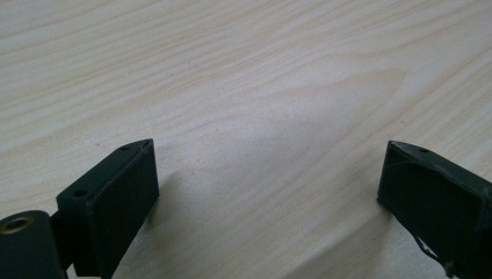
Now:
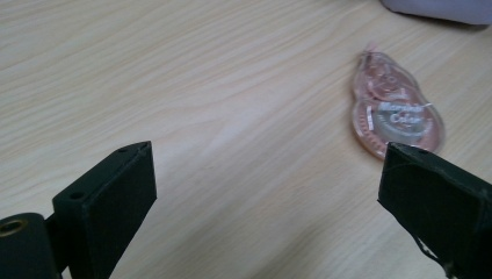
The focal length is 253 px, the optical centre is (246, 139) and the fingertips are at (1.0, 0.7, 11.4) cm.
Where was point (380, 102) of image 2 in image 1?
out of view
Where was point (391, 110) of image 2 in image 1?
out of view
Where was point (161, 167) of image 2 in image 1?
[341, 117]
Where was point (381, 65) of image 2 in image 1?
out of view
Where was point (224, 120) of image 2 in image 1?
[404, 70]
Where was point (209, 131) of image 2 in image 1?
[389, 81]
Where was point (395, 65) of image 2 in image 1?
out of view
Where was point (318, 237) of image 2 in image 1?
out of view
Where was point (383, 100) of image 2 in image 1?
out of view
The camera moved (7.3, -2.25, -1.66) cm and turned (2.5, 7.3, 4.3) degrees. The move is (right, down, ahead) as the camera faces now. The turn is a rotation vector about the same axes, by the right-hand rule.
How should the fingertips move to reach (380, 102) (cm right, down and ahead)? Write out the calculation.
Same point in image 1: out of view, so can't triangulate
Depth: about 15.6 cm
Right of the camera = (x - centre x) * depth / focal length = (380 - 246) * 15.6 / 253 = 8.3 cm
Down from the camera = (y - centre y) * depth / focal length = (102 - 139) * 15.6 / 253 = -2.3 cm
Offset = (right, down, depth) - fingertips = (8.3, -2.3, 15.6) - (1.0, 0.7, 11.4) = (7.3, -3.0, 4.2) cm
Between the fingers? no
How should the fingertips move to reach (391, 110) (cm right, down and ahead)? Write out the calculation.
Same point in image 1: out of view, so can't triangulate
Depth: about 15.3 cm
Right of the camera = (x - centre x) * depth / focal length = (391 - 246) * 15.3 / 253 = 8.8 cm
Down from the camera = (y - centre y) * depth / focal length = (110 - 139) * 15.3 / 253 = -1.8 cm
Offset = (right, down, depth) - fingertips = (8.8, -1.8, 15.3) - (1.0, 0.7, 11.4) = (7.8, -2.5, 3.9) cm
Between the fingers? no
